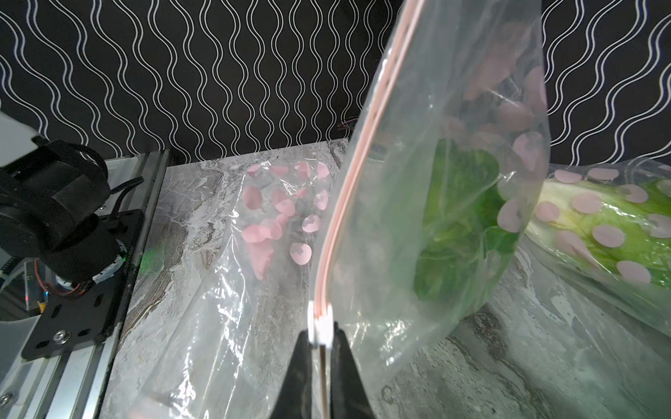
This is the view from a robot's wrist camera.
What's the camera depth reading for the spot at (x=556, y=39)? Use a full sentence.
From the lens, the spot at (x=556, y=39) is about 469 mm away.
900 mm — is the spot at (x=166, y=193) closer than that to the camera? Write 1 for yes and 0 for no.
1
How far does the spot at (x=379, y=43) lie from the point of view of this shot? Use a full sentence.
The spot at (x=379, y=43) sits 567 mm from the camera.
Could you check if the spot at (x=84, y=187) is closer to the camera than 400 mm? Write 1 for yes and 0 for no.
1
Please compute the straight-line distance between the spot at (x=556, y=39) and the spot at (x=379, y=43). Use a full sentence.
Taking depth into account, the spot at (x=556, y=39) and the spot at (x=379, y=43) are 331 mm apart.
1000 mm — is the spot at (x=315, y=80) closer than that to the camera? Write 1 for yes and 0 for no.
1
